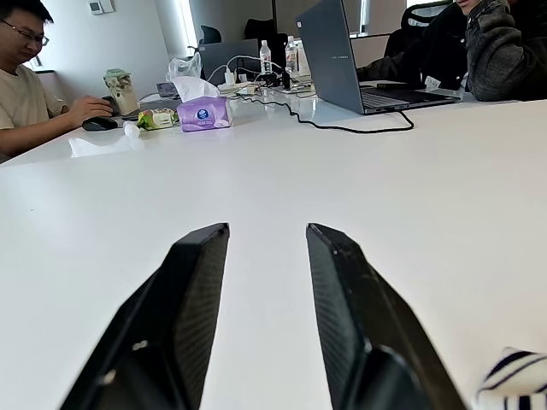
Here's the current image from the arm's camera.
[INFO] closer to camera (the point at x=37, y=302 vs the point at x=495, y=24): point at x=37, y=302
[INFO] the point at x=274, y=161 z distance from camera (inches): 16.2
[INFO] the point at x=536, y=73 distance from lens (inches): 21.7
[INFO] farther item, the point at x=141, y=289 vs the point at x=321, y=88: point at x=321, y=88
